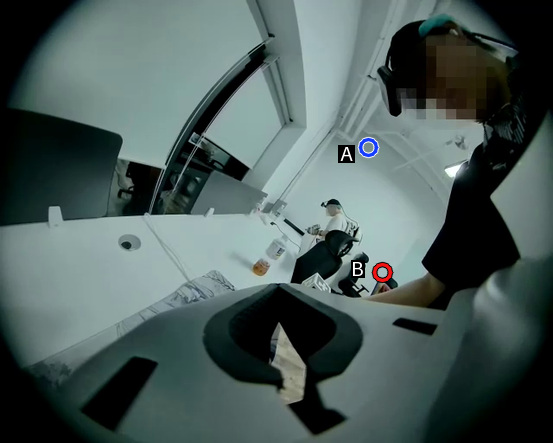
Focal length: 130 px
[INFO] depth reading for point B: 8 ft.
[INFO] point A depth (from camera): 7 ft.
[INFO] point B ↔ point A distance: 9 ft.
